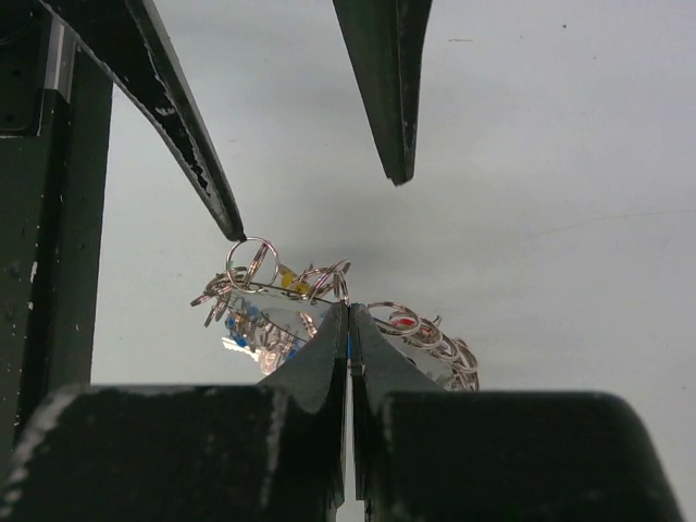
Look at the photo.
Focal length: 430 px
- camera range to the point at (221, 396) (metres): 0.034
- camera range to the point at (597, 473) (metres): 0.030
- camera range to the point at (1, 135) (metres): 0.321
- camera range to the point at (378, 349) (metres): 0.099
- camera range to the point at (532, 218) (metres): 0.380
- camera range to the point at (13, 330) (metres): 0.290
